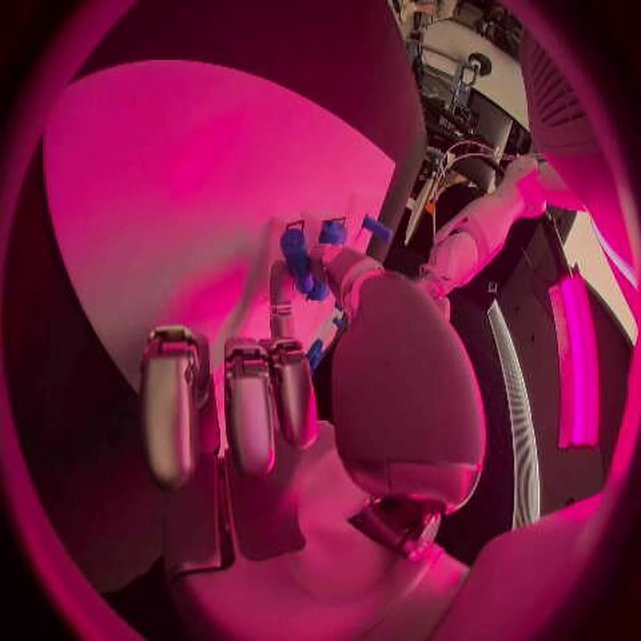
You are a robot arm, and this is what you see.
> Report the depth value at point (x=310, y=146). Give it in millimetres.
107
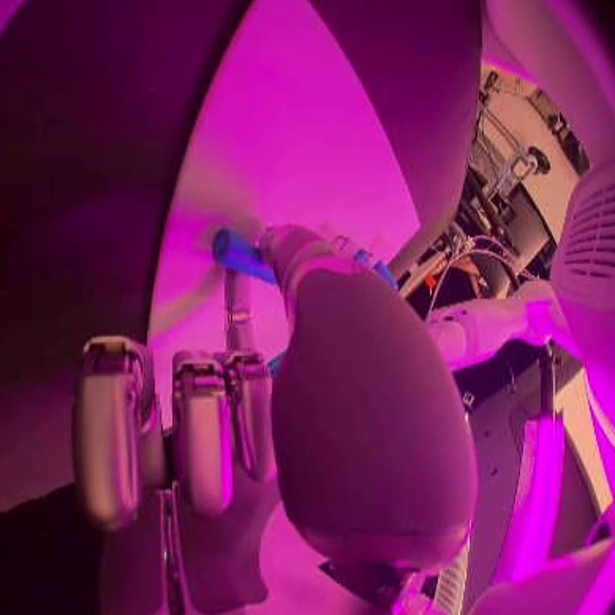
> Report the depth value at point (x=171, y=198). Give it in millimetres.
80
